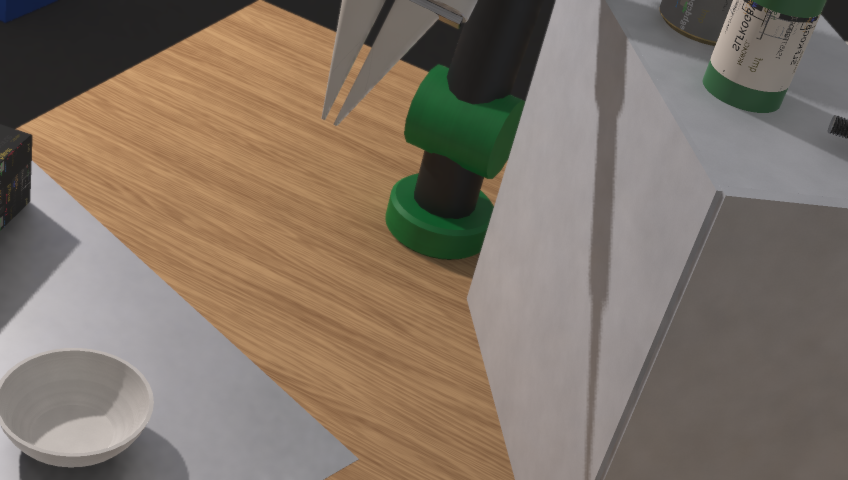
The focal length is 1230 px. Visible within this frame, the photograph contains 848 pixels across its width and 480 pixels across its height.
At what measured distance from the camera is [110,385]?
2.967ft

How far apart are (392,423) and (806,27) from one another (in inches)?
17.30

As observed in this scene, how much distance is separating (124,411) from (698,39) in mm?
484

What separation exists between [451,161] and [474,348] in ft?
0.58

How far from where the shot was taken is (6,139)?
103.7cm

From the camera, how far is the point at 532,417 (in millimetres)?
915

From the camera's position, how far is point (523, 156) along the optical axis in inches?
38.97

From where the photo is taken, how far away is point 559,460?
2.800 ft

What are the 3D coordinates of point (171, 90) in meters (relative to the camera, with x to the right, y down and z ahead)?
(-0.268, -0.159, 1.299)

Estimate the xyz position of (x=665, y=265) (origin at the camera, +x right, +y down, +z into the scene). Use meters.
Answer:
(0.141, 0.015, 0.715)

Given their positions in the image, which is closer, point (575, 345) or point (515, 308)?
point (575, 345)

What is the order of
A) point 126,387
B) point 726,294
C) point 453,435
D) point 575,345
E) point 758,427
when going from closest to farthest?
point 726,294, point 758,427, point 575,345, point 126,387, point 453,435

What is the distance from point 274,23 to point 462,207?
17.97 inches

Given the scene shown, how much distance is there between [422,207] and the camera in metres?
1.15

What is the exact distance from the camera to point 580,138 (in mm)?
868

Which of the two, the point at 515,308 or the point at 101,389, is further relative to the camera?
the point at 515,308

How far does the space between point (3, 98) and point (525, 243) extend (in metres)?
1.76

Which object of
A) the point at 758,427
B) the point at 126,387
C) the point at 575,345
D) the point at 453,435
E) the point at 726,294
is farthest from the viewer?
the point at 453,435

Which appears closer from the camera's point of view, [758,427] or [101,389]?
[758,427]

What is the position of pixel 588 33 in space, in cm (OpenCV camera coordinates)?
(11.7, -14.7, 87.1)

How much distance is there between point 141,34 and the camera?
109.30 inches

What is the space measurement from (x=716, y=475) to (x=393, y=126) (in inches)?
25.49

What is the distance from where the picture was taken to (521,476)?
0.93 metres
